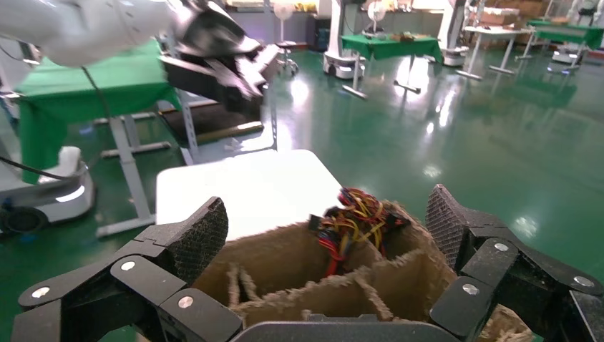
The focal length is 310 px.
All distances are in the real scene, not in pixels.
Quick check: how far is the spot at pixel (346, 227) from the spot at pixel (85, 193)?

187.7 centimetres

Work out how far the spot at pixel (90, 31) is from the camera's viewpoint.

50.1 centimetres

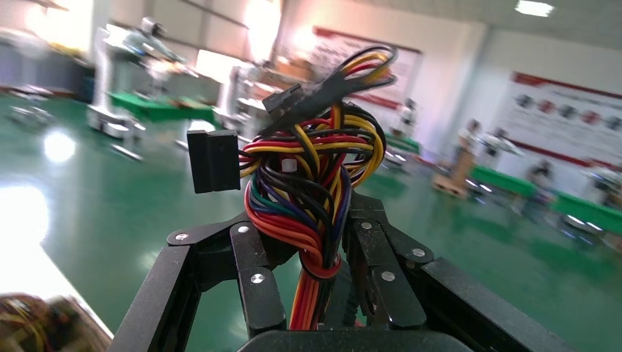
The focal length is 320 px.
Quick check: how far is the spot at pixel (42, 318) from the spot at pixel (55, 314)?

1.8 centimetres

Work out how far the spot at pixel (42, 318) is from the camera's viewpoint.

52.0 centimetres

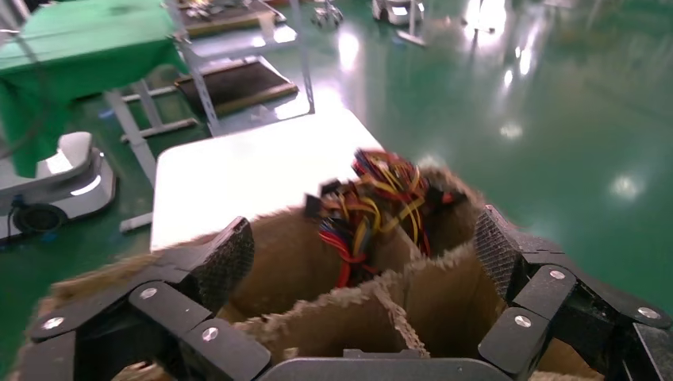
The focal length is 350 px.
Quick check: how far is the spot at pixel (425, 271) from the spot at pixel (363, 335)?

8.6 centimetres

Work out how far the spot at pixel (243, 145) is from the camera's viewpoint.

100.9 centimetres

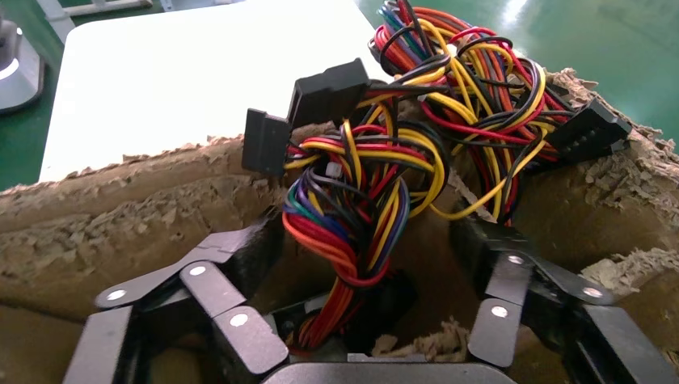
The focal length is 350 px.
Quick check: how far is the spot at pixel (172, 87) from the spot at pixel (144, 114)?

7.1 centimetres

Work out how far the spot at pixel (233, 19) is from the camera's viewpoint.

71.9 centimetres

